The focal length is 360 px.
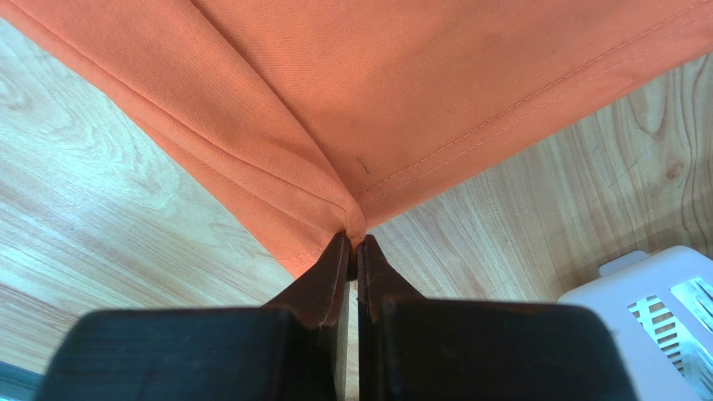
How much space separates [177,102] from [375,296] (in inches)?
3.85

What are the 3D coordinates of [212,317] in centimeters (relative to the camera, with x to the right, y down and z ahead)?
(-1.3, 1.1, 3.4)

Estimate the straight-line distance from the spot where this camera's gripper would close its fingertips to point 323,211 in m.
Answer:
0.017

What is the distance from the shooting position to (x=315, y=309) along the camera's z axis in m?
0.074

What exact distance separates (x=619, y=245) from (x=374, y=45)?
0.605ft

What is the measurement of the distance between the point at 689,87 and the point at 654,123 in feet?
0.056

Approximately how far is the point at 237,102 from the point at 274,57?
0.070ft

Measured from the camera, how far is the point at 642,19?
12.7cm

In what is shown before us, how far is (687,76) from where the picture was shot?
0.466ft

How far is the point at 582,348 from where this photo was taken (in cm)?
3.2

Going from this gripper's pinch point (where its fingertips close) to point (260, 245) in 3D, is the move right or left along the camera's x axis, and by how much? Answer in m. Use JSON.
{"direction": "left", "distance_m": 0.044}

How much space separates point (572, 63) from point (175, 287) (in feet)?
0.687

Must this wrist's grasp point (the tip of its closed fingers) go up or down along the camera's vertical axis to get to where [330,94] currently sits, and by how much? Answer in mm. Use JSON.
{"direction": "up", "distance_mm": 56}

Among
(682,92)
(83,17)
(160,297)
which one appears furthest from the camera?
(160,297)

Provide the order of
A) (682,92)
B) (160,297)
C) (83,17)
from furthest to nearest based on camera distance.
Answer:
(160,297) > (682,92) > (83,17)

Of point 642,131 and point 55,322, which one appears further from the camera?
point 55,322

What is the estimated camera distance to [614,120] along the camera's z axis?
0.151 metres

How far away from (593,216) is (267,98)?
17.3 centimetres

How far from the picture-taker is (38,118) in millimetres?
128

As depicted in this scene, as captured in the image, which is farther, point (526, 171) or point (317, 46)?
point (526, 171)

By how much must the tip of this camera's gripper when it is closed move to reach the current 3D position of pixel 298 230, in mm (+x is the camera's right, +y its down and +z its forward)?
(-24, -3, 14)

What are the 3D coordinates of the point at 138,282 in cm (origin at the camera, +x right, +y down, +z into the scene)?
(-11.0, 4.3, 18.4)

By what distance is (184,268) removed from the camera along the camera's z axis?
0.181 metres

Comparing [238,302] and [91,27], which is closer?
[91,27]

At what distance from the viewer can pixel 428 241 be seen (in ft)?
0.610

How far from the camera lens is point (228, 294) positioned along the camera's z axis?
0.197 metres

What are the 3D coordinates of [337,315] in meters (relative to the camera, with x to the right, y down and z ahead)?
(-0.003, 0.024, 0.073)
